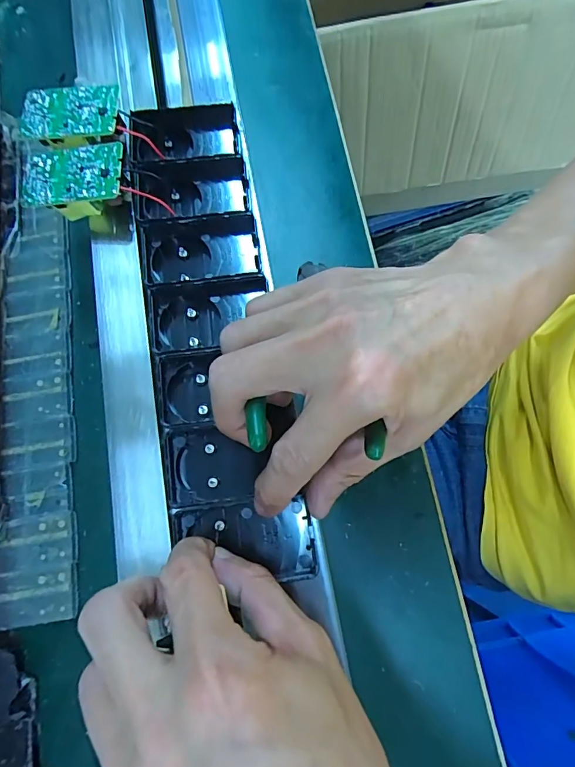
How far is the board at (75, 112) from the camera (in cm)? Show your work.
Edges: (20, 116), (118, 110)
True span ≈ 6.2 cm
Span in pixels = √((118 - 20)² + (116 - 110)²) = 98 px
Focal length ≈ 430 px
Depth = focal length × true span / span in pixels = 430 × 6.2 / 98 = 27.2 cm
